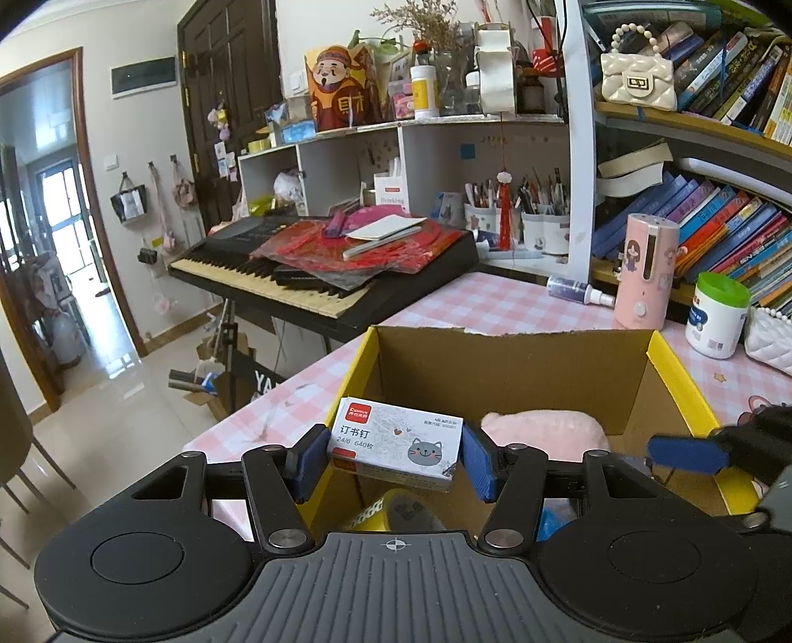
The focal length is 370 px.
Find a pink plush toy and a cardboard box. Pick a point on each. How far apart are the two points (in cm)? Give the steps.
Pink plush toy: at (565, 436), depth: about 23.0 cm
Cardboard box: at (389, 443), depth: about 14.4 cm
Gap in the image plane: about 12.1 cm
Depth gap = 23.0 - 14.4 = 8.6 cm
Total distance = sqrt(gap in the image plane^2 + depth gap^2) = sqrt(12.1^2 + 8.6^2) = 14.8 cm
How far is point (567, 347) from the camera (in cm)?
27.2
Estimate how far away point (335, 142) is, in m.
1.043
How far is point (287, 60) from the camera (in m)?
1.129
